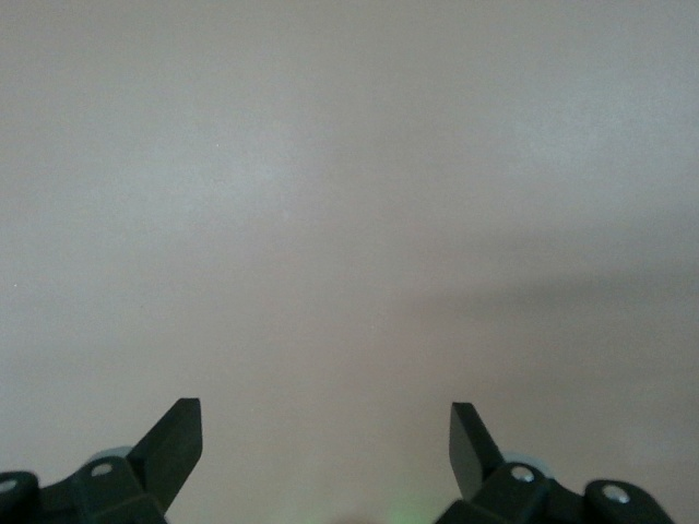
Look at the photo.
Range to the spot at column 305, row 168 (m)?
0.608 meters
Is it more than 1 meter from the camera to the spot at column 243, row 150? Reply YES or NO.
NO
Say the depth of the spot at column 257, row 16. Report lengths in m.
0.583 meters
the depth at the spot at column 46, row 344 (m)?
0.661 meters
